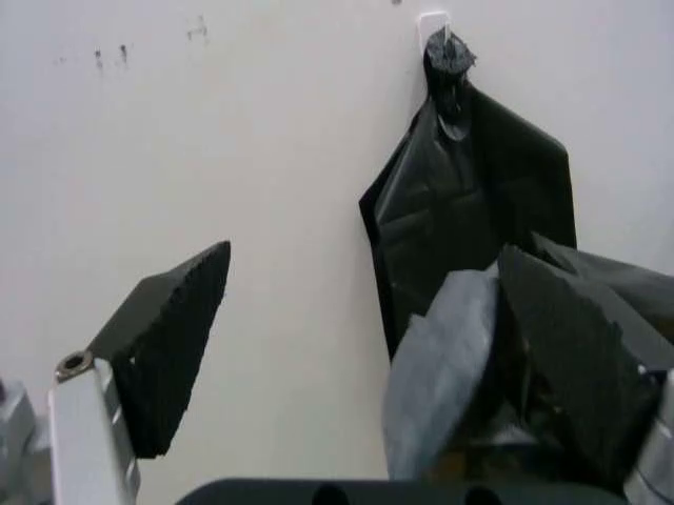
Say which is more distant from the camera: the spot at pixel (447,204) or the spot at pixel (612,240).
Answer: The spot at pixel (612,240)
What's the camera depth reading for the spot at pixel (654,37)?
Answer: 564mm
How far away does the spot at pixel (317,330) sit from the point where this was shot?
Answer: 487mm
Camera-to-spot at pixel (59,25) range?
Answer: 422mm
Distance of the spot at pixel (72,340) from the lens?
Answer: 435mm
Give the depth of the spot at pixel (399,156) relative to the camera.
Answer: 494mm
